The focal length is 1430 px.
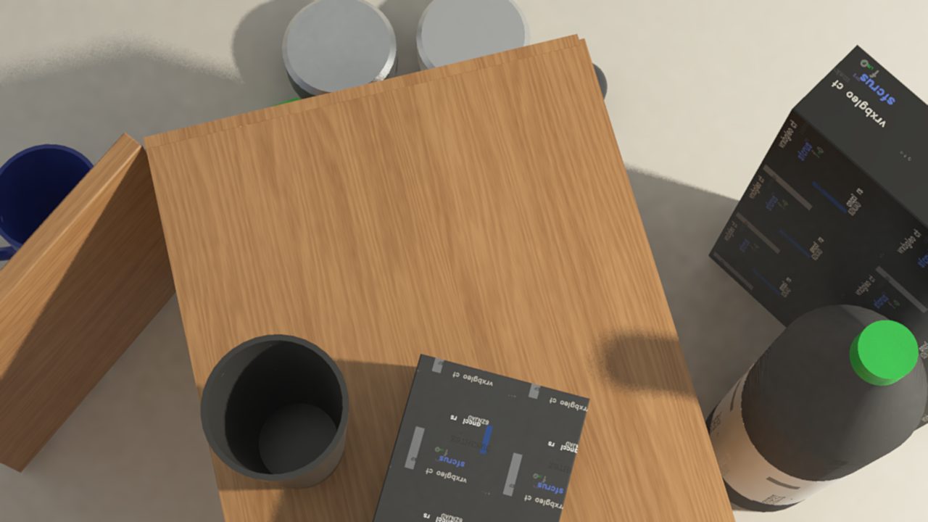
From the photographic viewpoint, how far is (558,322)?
80.3 cm

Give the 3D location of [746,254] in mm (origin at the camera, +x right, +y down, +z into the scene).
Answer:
(195, -5, 989)

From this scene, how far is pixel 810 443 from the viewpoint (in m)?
0.77

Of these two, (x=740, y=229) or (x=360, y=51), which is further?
(x=360, y=51)

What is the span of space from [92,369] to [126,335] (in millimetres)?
34

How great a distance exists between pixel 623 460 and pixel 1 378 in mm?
382

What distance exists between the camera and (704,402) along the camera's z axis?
3.341ft

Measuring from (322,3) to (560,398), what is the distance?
1.442ft

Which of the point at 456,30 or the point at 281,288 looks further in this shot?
the point at 456,30

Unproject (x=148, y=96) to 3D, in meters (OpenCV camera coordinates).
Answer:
(-0.239, -0.125, 1.085)

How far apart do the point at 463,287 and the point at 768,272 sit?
0.27 meters

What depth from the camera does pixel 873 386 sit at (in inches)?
28.54

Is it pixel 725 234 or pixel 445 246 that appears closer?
pixel 445 246

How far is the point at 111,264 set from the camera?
90.5 centimetres

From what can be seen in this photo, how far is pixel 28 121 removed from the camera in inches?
42.49

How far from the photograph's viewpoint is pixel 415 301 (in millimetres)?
806

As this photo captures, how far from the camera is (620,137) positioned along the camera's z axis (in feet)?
3.53
